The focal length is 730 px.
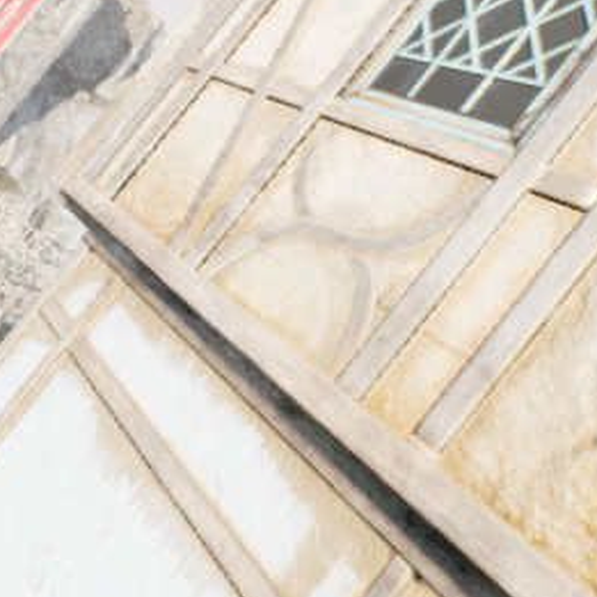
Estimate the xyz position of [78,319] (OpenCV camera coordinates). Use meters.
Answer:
(-1.13, 0.10, 3.66)

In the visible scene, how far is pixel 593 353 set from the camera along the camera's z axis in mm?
2179

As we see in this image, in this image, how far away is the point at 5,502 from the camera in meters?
3.36

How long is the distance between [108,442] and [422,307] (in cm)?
154

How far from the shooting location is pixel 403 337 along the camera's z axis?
96.1 inches

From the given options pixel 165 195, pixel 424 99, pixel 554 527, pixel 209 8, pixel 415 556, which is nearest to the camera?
pixel 554 527

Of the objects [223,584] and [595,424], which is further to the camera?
[223,584]

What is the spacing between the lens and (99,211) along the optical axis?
3652mm

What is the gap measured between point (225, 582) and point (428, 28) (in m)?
2.26

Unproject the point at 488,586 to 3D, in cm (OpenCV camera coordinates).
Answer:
(45, 71, 215)

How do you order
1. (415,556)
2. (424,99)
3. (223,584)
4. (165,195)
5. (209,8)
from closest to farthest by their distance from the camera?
(415,556) < (223,584) < (424,99) < (165,195) < (209,8)

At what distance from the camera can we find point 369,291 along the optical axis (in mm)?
2627

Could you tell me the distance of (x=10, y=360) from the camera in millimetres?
3874

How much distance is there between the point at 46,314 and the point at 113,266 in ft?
1.64

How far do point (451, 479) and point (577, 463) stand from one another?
30 cm

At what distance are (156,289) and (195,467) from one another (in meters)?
0.86

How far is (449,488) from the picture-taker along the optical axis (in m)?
2.15

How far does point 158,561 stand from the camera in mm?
2795

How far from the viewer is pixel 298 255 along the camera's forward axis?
2.87 metres

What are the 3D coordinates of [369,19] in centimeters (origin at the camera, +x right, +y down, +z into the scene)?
(31, -127, 332)

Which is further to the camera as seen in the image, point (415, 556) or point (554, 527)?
point (415, 556)

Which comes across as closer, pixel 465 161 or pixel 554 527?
pixel 554 527

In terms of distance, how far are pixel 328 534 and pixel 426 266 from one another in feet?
2.97
